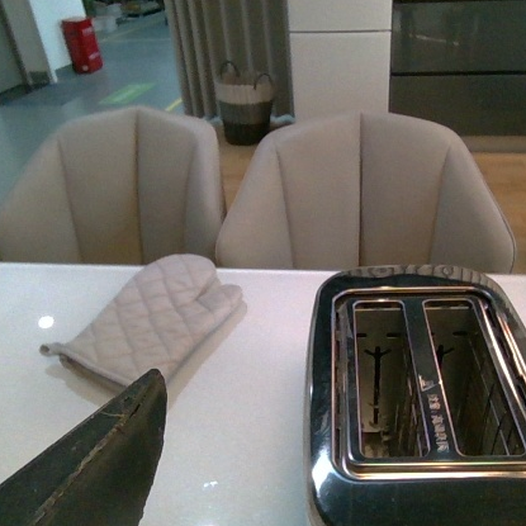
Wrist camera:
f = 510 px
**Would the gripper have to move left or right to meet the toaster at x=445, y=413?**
Right.

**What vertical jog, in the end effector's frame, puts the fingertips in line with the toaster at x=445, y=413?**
Down by 14.6 centimeters.

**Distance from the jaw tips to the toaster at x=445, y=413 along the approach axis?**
About 14.0 centimeters.

